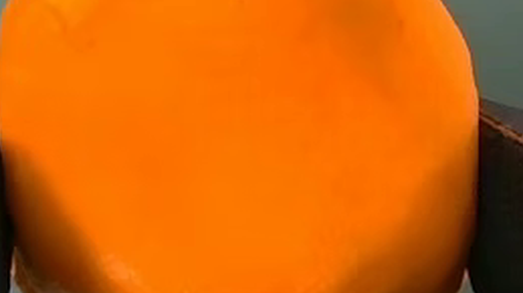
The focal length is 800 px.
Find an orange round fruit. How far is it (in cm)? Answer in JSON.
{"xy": [237, 136], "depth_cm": 8.0}
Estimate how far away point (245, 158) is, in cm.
7.9
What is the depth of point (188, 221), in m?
0.077
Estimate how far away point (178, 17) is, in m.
0.087
